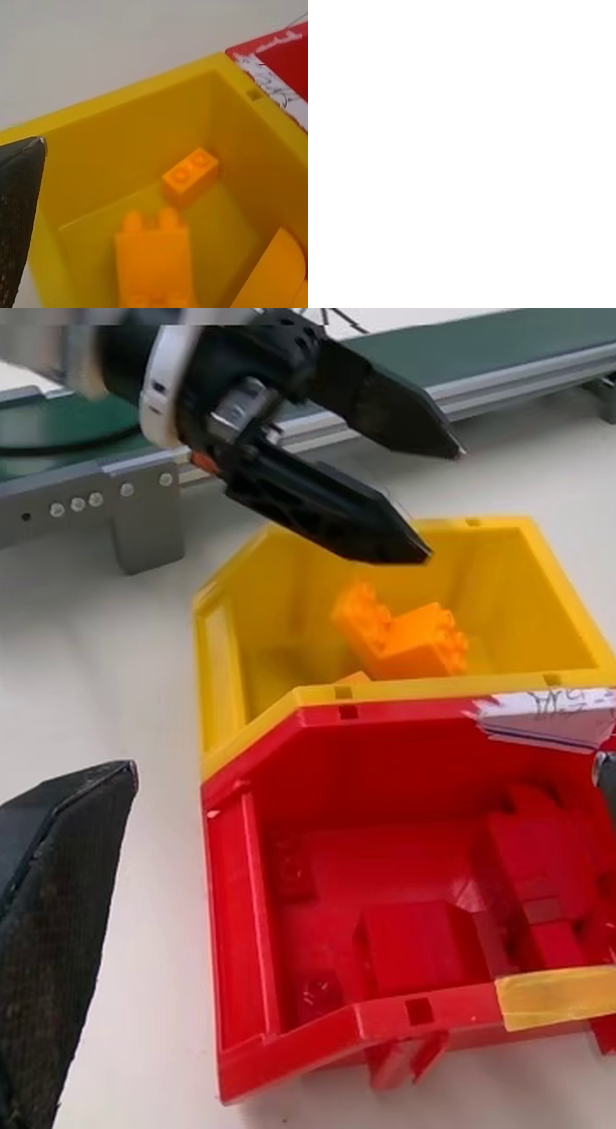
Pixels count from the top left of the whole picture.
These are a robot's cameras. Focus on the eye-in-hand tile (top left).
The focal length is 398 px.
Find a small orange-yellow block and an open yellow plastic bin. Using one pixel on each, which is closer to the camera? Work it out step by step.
Small orange-yellow block: pixel (192, 172), depth ≈ 20.9 cm
Open yellow plastic bin: pixel (253, 132), depth ≈ 17.5 cm
Compare the depths: 17.5 < 20.9
Answer: open yellow plastic bin
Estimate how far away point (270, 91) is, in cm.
17.5
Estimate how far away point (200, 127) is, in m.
0.21
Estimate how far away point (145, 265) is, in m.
0.16
